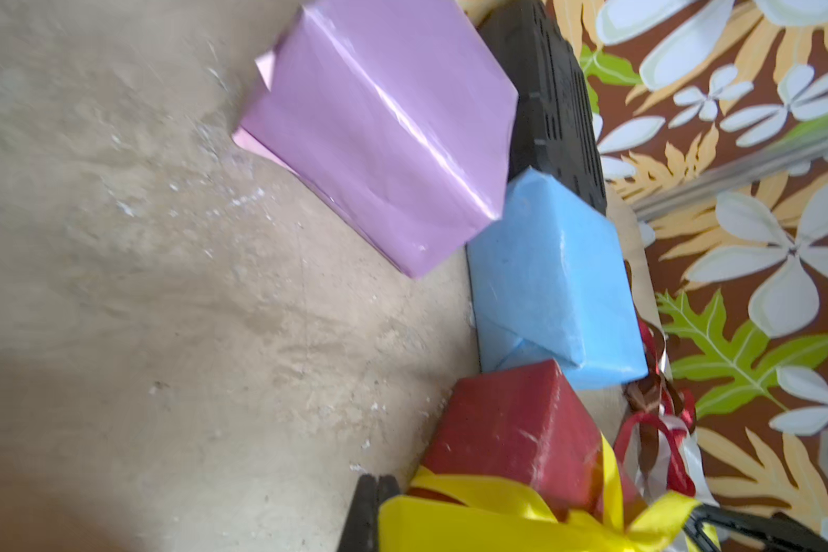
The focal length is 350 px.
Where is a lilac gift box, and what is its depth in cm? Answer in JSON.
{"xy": [380, 108], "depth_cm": 16.1}
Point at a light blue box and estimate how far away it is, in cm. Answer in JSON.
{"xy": [548, 275], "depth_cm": 24.4}
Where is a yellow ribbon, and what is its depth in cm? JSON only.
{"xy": [600, 548], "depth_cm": 16.1}
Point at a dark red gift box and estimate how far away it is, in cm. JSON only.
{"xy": [516, 430], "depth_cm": 18.8}
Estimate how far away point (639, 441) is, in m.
0.449
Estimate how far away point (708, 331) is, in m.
0.641
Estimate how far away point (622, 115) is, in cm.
55.9
